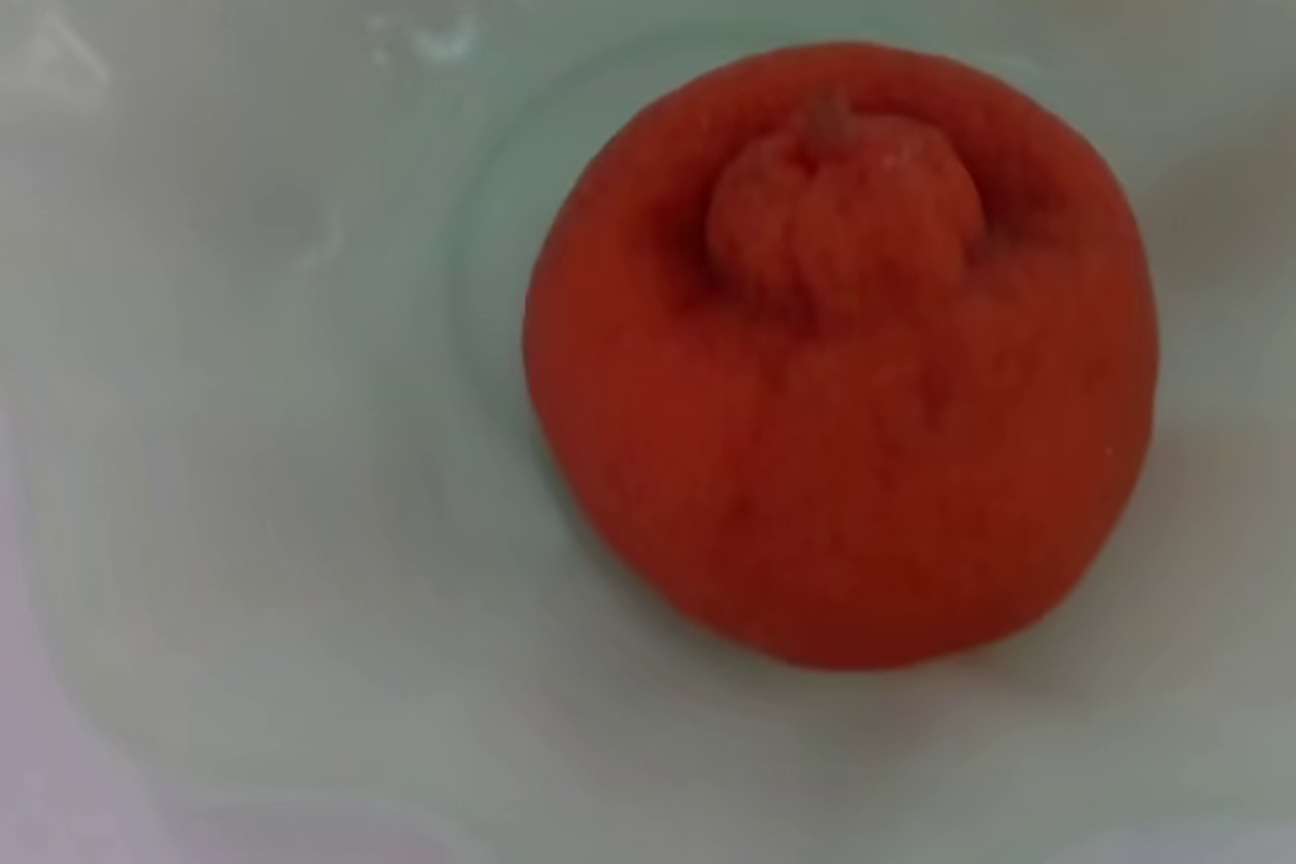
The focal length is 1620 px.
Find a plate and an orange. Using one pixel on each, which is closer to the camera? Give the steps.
Plate: at (169, 249), depth ≈ 23.9 cm
Orange: at (844, 350), depth ≈ 19.0 cm
Depths: 19.0 < 23.9
Closer to the camera: orange
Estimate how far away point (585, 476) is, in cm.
21.1
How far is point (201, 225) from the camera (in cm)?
24.4
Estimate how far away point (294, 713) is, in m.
0.202
